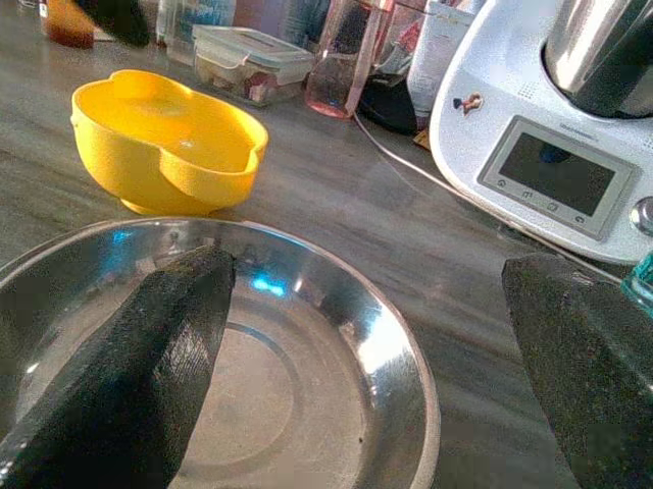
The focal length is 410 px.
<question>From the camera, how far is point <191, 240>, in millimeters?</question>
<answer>around 198 mm</answer>
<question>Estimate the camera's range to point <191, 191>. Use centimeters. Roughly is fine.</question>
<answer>around 20 cm</answer>
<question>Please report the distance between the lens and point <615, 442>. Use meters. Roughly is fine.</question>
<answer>around 0.06 m</answer>
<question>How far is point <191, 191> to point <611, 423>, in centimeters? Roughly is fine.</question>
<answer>around 19 cm</answer>
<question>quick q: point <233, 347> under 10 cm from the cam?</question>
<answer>no</answer>
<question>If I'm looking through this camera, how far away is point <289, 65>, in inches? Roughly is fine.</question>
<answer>around 19 in</answer>
